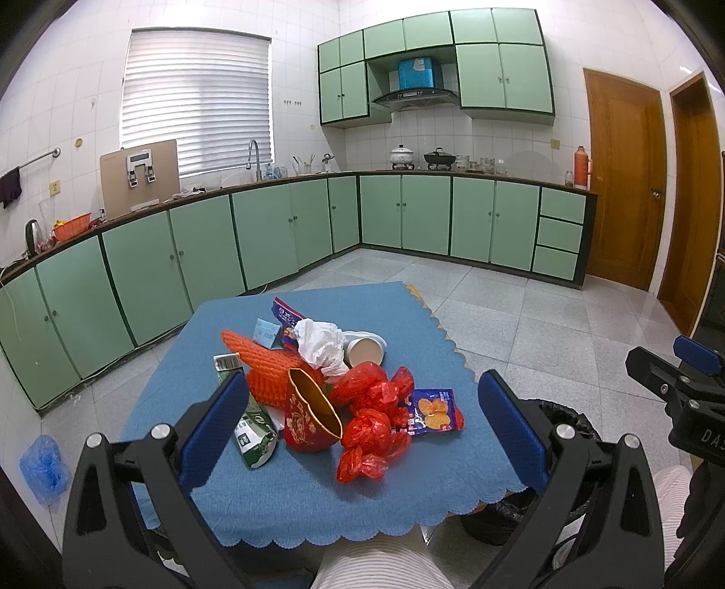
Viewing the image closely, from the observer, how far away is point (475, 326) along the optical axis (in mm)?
1412

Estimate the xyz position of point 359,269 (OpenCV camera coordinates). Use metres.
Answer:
(-0.045, -0.230, 2.262)

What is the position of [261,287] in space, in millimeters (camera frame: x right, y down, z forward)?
(-749, -71, 1928)

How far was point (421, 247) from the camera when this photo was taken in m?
2.446

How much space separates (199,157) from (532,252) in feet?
8.847

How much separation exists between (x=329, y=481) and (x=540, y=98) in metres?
2.479

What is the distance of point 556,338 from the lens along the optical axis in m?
1.241

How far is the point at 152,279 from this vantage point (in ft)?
4.019

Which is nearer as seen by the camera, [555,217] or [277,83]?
[555,217]

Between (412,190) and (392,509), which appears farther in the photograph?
(412,190)

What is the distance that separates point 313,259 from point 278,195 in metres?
0.651

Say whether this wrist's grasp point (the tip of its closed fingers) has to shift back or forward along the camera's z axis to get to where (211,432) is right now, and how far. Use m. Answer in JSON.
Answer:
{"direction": "back", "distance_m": 0.054}

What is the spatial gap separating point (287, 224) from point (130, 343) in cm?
136.6

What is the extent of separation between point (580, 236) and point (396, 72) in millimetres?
2431

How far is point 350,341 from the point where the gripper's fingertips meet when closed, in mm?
263

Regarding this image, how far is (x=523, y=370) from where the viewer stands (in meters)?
1.067

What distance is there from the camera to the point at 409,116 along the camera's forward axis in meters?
2.471

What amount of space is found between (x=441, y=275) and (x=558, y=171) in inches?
60.73

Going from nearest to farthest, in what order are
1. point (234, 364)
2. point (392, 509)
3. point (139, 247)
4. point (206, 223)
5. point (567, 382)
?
1. point (392, 509)
2. point (234, 364)
3. point (567, 382)
4. point (139, 247)
5. point (206, 223)

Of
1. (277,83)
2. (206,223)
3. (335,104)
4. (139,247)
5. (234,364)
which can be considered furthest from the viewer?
(335,104)

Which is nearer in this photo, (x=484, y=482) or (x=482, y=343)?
(x=484, y=482)

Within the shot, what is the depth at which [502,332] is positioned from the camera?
1.346m

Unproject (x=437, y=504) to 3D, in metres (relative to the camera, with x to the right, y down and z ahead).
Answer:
(0.074, 0.212, 0.221)

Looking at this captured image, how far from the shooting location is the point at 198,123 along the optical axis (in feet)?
5.121

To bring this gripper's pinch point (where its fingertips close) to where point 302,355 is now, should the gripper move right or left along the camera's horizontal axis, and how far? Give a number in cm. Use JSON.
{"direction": "left", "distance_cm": 7.5}

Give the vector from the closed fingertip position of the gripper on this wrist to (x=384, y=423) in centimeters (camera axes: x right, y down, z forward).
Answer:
(2.1, 9.7, 14.0)

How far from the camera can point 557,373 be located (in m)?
1.016
